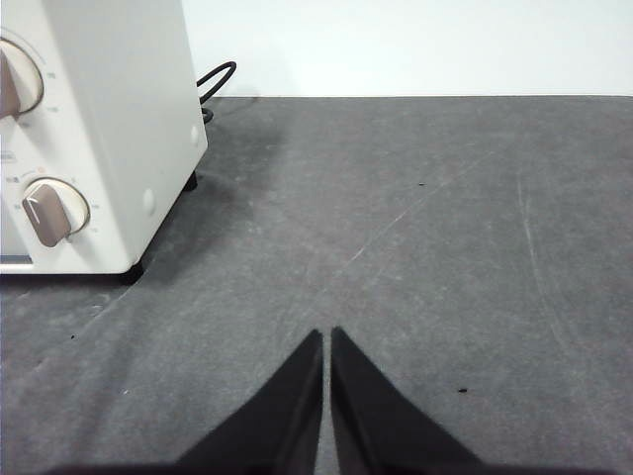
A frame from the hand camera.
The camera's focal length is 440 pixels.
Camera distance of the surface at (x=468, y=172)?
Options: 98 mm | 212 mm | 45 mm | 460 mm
460 mm
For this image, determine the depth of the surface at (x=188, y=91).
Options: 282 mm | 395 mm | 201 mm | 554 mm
395 mm
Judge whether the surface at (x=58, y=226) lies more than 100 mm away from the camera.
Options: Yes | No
Yes
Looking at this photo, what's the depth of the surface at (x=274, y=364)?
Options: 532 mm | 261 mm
261 mm
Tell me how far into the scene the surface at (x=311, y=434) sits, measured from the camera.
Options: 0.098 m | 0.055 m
0.098 m
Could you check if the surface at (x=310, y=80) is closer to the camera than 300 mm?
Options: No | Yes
No
